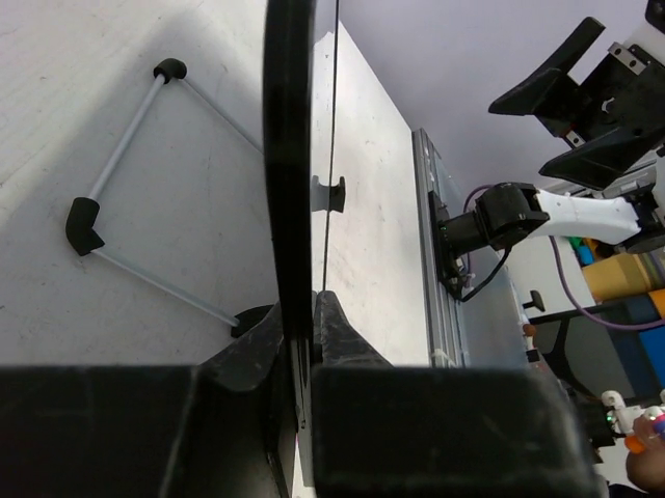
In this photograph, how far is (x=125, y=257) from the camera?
0.628 feet

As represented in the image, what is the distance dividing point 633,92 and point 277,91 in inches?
18.01

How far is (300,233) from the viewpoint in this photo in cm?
6.4

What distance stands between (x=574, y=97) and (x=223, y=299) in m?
0.42

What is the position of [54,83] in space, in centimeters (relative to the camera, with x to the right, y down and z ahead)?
(-12.8, -8.1, 19.1)

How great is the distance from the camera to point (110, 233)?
0.19 m

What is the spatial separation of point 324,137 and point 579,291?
280.5 centimetres

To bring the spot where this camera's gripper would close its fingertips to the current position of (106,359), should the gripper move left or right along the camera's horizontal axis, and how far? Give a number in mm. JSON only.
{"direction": "left", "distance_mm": 85}

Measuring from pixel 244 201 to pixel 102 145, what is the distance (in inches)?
3.89

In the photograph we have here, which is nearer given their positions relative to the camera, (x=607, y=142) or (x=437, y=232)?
(x=607, y=142)

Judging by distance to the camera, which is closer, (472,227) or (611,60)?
(611,60)

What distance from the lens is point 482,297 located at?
0.79 metres

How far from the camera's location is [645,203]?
65.2 cm

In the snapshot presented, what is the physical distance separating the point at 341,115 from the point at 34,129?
14.43 inches

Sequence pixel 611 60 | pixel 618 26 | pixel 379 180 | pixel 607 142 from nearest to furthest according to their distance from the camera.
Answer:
pixel 607 142 → pixel 611 60 → pixel 379 180 → pixel 618 26

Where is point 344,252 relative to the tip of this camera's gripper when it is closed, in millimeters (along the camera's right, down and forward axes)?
(23, -17, 225)

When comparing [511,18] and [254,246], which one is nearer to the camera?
[254,246]

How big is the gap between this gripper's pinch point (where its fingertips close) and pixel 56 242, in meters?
0.11

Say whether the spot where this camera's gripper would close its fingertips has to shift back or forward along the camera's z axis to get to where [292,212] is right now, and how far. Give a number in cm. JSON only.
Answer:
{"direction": "back", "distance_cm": 8.8}

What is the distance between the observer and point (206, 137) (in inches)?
10.70

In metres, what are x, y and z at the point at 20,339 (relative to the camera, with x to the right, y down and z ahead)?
(-0.110, 0.031, 0.145)

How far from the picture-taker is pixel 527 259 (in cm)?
284.7

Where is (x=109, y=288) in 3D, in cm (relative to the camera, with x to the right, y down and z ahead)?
(-9.5, 1.6, 18.0)

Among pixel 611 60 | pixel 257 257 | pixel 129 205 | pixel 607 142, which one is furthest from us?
pixel 611 60

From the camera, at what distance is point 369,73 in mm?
672

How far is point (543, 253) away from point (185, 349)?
306.4 cm

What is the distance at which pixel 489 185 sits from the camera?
2.995 feet
